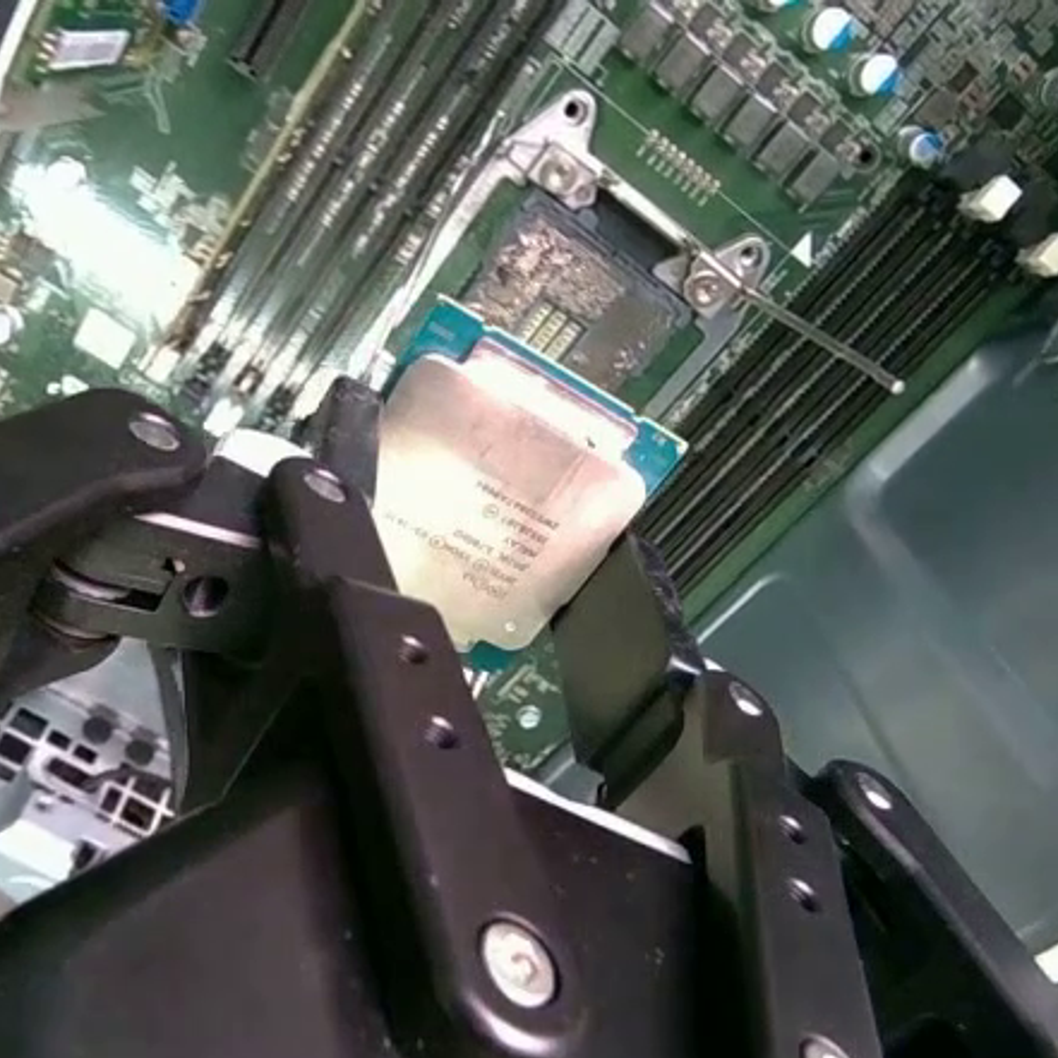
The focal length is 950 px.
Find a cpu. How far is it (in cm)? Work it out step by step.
Pixel: (512, 517)
Opposite edges: (379, 422), (601, 560)
Apparent span = √((601 − 379)² + (560 − 422)²) = 261 px
Actual span ≈ 4.3 cm
Depth = focal length × actual span ÷ apparent span = 950 × 4.3 ÷ 261 = 15.7 cm
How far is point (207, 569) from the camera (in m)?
0.11
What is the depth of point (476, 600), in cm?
16.2
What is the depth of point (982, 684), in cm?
18.9
